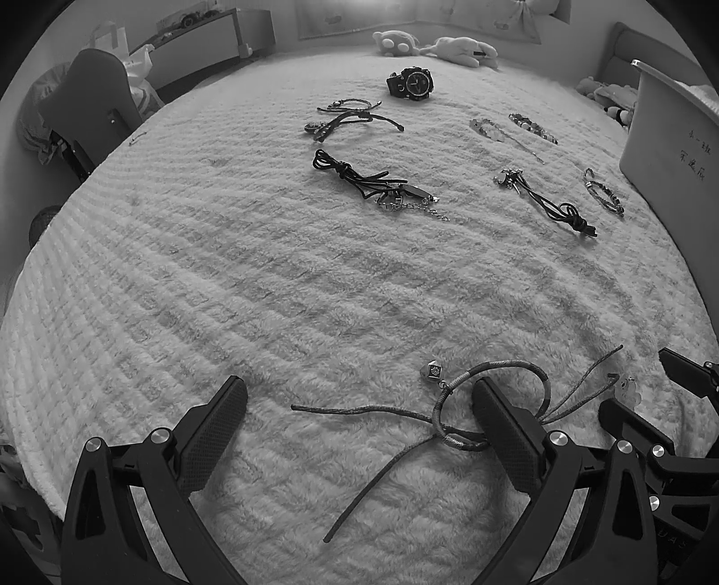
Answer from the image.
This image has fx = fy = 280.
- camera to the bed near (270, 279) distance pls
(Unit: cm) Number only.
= 13.8
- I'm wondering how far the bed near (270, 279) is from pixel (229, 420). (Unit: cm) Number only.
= 7.4
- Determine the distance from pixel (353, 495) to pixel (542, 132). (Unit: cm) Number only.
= 43.8
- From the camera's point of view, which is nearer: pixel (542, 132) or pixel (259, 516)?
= pixel (259, 516)
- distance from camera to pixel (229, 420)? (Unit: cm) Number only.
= 9.0
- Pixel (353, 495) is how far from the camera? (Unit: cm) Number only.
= 8.3
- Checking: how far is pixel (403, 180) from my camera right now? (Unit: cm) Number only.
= 17.3
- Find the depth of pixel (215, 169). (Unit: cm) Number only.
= 21.6
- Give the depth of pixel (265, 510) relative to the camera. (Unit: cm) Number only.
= 7.9
